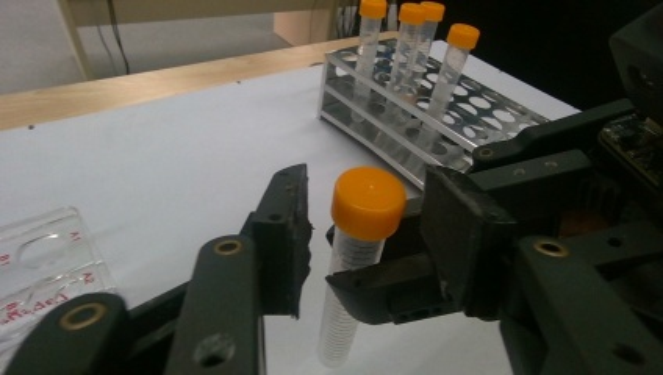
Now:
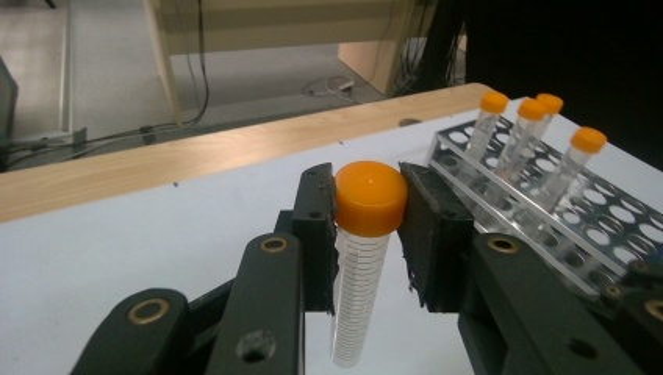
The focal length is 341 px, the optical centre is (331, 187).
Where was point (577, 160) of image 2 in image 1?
[457, 61]
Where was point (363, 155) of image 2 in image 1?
[262, 93]
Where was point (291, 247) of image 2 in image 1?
on the gripper
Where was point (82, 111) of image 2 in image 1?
out of view
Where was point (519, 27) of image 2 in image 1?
out of view
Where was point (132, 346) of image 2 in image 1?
on the gripper
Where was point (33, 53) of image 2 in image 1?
out of view
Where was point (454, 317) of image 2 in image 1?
hidden
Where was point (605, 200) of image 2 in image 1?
[491, 106]
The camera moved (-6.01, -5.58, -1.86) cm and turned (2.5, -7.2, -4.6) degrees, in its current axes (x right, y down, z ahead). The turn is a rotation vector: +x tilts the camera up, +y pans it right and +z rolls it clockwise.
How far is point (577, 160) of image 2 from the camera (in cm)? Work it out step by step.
In image 1: (457, 61)
Lens distortion: small
Without the rotation = (457, 61) rotated by (-2.5, 7.2, 4.6) degrees = (516, 83)
Disparity in y = 83 − 160 = -77 px
Pixels from centre = 83 − 187 = -104 px
Depth = (focal length × move down − pixels from centre × move ahead) / disparity = (341 × (-5.58) − (-104) × (-1.86)) / (-77) = (-1902.78 − 193.44) / (-77) = -2096.22 / (-77) = 27.2 cm
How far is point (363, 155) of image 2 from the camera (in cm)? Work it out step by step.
In image 1: (262, 93)
Lens distortion: small
Without the rotation = (262, 93) rotated by (-2.5, 7.2, 4.6) degrees = (313, 107)
Disparity in x = 313 − 363 = -50 px
Pixels from centre = 313 − 331 = -18 px
Depth = (focal length × move right − pixels from centre × move ahead) / disparity = (341 × (-6.01) − (-18) × (-1.86)) / (-50) = (-2049.41 − 33.48) / (-50) = -2082.89 / (-50) = 41.7 cm
